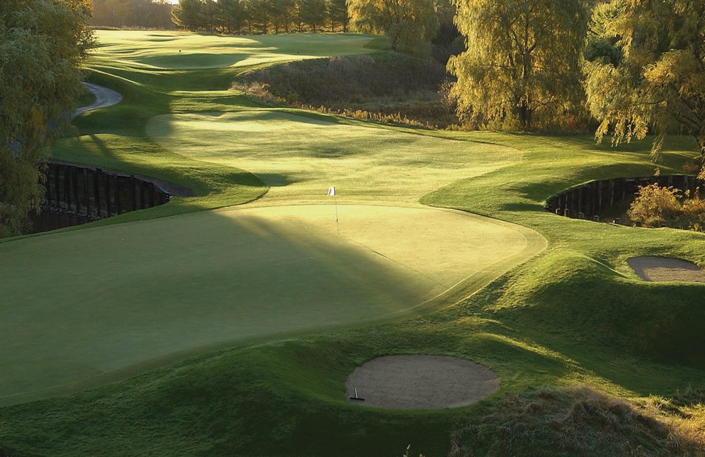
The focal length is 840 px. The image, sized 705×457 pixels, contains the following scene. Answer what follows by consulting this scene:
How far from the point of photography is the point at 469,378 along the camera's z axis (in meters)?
15.3

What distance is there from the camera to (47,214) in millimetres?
37004

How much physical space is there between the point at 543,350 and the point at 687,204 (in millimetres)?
20138

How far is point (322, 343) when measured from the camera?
16078 millimetres

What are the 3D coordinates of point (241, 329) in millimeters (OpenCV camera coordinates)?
(-2219, 2012, 16839)

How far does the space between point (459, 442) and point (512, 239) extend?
39.3ft

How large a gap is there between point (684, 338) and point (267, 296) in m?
9.30

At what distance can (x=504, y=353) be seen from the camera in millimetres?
16567

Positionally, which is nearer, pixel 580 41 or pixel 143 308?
pixel 143 308

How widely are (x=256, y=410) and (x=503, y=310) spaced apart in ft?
23.6

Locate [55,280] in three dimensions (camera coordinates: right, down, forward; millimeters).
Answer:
(-6963, 1238, 19999)

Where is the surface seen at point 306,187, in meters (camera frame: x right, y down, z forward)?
(-1.82, -1.62, 33.42)

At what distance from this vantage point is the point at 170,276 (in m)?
20.1

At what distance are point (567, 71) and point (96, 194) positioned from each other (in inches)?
1171

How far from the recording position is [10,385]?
14.3 m

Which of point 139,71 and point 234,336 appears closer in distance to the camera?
point 234,336

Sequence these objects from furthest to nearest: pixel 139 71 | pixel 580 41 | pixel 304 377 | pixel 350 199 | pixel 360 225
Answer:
pixel 139 71 → pixel 580 41 → pixel 350 199 → pixel 360 225 → pixel 304 377

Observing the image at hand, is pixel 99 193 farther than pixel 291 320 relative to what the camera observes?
Yes

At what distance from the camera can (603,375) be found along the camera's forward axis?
1669 cm

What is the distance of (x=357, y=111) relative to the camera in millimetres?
65558

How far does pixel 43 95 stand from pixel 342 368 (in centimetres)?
1956

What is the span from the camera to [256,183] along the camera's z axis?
34.7 meters

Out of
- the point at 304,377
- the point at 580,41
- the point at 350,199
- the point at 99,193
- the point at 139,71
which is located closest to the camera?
the point at 304,377
